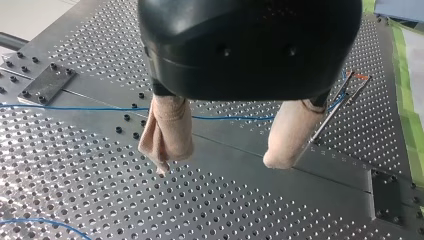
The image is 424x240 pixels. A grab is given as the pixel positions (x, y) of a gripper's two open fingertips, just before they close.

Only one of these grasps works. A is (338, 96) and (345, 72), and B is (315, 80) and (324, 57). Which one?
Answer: A

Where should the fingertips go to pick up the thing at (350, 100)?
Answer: [[336, 81], [365, 98]]

